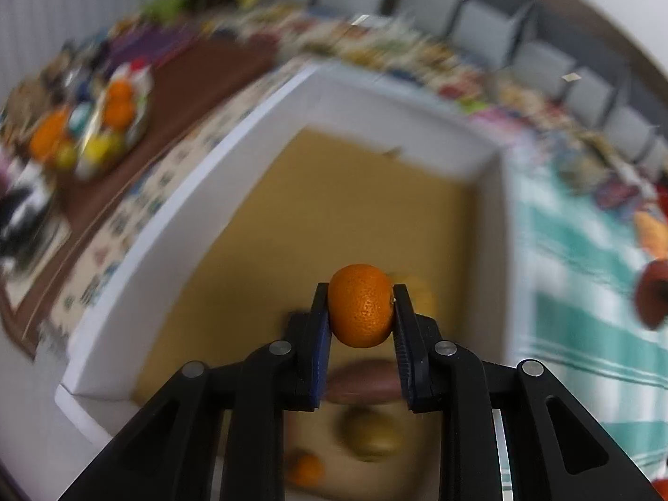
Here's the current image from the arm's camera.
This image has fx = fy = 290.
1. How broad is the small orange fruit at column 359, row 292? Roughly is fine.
23 mm
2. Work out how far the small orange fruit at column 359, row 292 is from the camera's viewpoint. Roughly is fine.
99 mm
